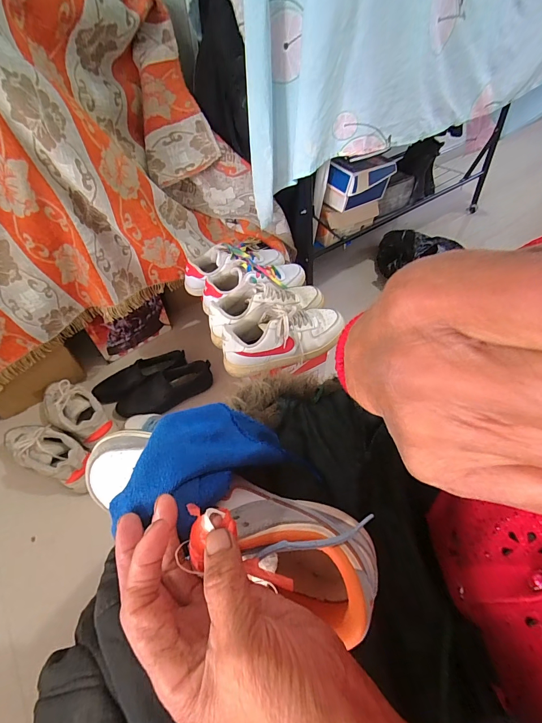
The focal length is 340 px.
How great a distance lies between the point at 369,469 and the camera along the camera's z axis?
1.135 ft

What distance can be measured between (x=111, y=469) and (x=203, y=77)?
73.0 cm

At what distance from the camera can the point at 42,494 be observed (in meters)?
0.722

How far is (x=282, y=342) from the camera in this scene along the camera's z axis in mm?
650

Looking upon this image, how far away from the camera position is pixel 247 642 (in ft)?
0.495

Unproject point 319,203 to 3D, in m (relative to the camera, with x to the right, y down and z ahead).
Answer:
(0.121, -0.393, 0.852)

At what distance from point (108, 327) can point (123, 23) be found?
58.6 centimetres

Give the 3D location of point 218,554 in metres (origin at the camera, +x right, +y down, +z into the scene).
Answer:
(-0.029, 0.104, 0.184)

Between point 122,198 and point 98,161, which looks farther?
point 122,198

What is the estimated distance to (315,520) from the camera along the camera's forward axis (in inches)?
10.30

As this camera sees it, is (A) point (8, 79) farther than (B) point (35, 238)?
No

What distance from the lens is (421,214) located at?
119.1 centimetres

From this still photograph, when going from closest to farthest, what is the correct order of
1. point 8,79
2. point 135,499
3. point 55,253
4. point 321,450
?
point 135,499, point 321,450, point 8,79, point 55,253

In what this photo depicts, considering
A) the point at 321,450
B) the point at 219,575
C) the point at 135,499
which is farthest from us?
the point at 321,450

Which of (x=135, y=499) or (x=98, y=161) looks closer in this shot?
(x=135, y=499)

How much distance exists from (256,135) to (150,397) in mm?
622

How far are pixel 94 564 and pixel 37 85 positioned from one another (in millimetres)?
795

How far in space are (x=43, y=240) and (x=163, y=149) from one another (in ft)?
1.021

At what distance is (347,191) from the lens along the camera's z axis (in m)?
0.845

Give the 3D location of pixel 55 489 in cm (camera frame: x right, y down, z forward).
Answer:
(-45.9, 27.3, 72.7)

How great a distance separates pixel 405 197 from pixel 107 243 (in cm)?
84.0

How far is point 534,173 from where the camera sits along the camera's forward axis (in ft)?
3.979

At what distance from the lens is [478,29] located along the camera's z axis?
639 millimetres
